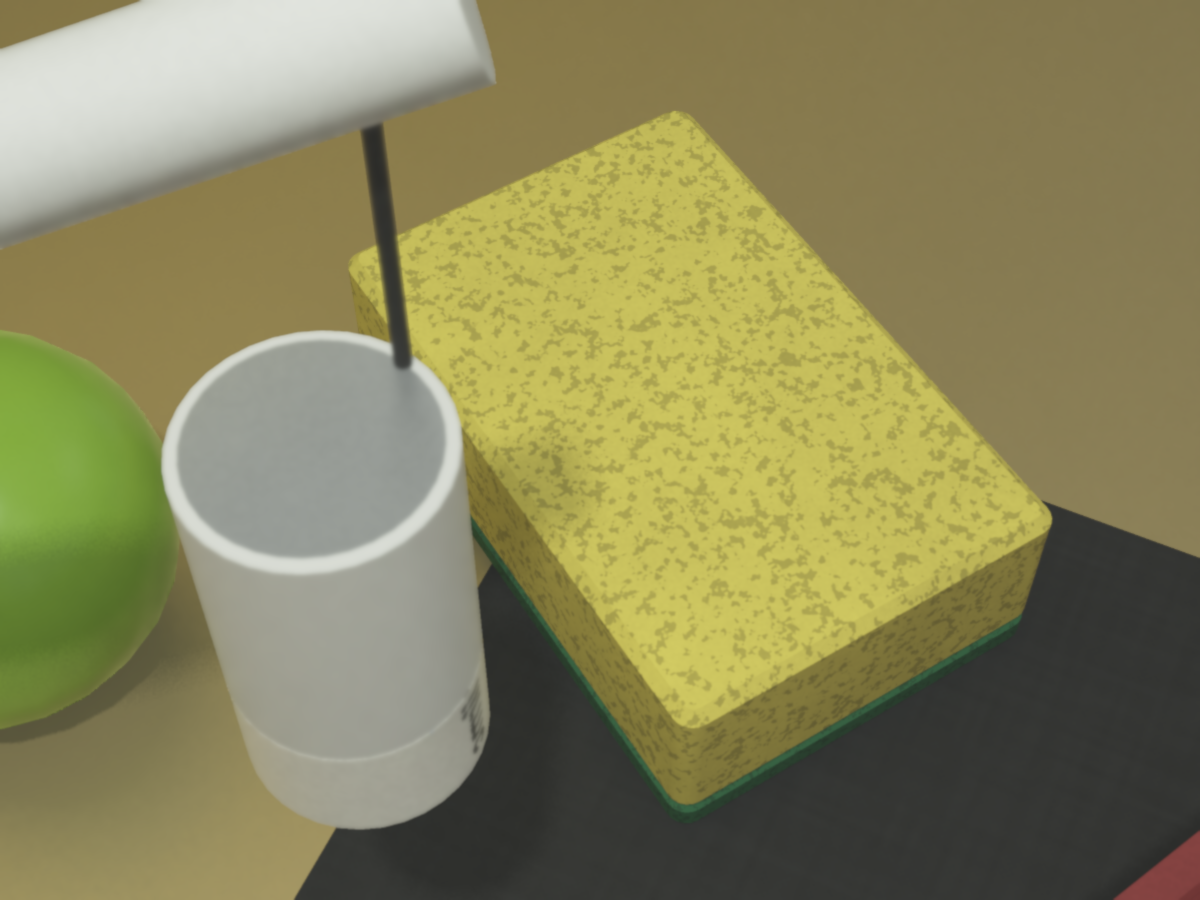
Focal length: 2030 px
Looking through the camera, the sponge at (705, 460) is about 33.2 cm away.
Measured from the camera, the farther of the battery at (335, 572) and point (544, 199) is point (544, 199).
Comparing point (428, 210) with point (843, 648), the object at greater depth is point (428, 210).
The range from the camera to point (1035, 444) is 37.8 cm.
The camera sees point (355, 631) at a depth of 17.7 cm.
Measured from the camera, point (1136, 869) is 32.8 cm away.
